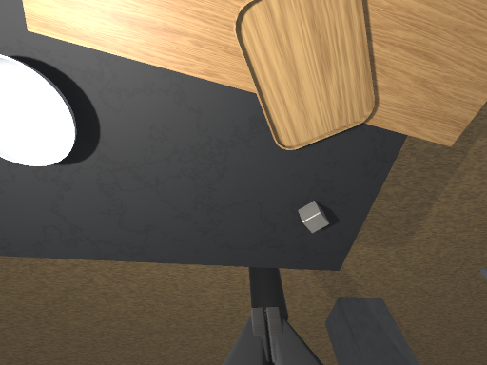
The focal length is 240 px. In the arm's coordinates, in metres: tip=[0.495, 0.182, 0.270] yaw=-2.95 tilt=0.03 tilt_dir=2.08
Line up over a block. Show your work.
Block: pixel (313, 217)
Going straight down, the gripper lands at: (243, 125)
Error right in the picture ≈ 0.113 m
Error up in the picture ≈ -0.149 m
Picture right, in the arm's axes = (cos(yaw), sin(yaw)) = (cos(-2.95), sin(-2.95)) = (-0.982, -0.190)
Picture up, in the arm's axes = (-sin(yaw), cos(yaw)) = (0.190, -0.982)
Move = error right * picture right + error up * picture up = 0.113 * (-0.982, -0.190) + (-0.149) * (0.190, -0.982) = (-0.139, 0.125) m
Goal = tip + move = (0.495, 0.182) + (-0.139, 0.125) = (0.356, 0.307) m
Distance to move = sqrt((-0.139)^2 + 0.125^2) = 0.187 m
Lined up before the move (within 0.02 m)? 0.187 >= 0.02, so no
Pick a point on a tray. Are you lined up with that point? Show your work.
Tray: pixel (306, 66)
Going straight down, the gripper lands at: (243, 125)
Error right in the picture ≈ 0.082 m
Error up in the picture ≈ 0.076 m
Picture right, in the arm's axes = (cos(yaw), sin(yaw)) = (cos(-2.95), sin(-2.95)) = (-0.982, -0.190)
Picture up, in the arm's axes = (-sin(yaw), cos(yaw)) = (0.190, -0.982)
Move = error right * picture right + error up * picture up = 0.082 * (-0.982, -0.190) + 0.076 * (0.190, -0.982) = (-0.066, -0.090) m
Goal = tip + move = (0.495, 0.182) + (-0.066, -0.090) = (0.429, 0.092) m
Distance to move = sqrt((-0.066)^2 + (-0.090)^2) = 0.112 m
Lined up (within 0.02 m)? 0.112 >= 0.02, so no
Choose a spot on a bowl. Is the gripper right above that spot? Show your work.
Bowl: pixel (32, 116)
Going straight down, the gripper lands at: (243, 125)
Error right in the picture ≈ -0.283 m
Error up in the picture ≈ 0.024 m
Picture right, in the arm's axes = (cos(yaw), sin(yaw)) = (cos(-2.95), sin(-2.95)) = (-0.982, -0.190)
Picture up, in the arm's axes = (-sin(yaw), cos(yaw)) = (0.190, -0.982)
Move = error right * picture right + error up * picture up = -0.283 * (-0.982, -0.190) + 0.024 * (0.190, -0.982) = (0.282, 0.030) m
Goal = tip + move = (0.495, 0.182) + (0.282, 0.030) = (0.777, 0.212) m
Distance to move = sqrt(0.282^2 + 0.030^2) = 0.284 m
Lined up (within 0.02 m)? 0.284 >= 0.02, so no
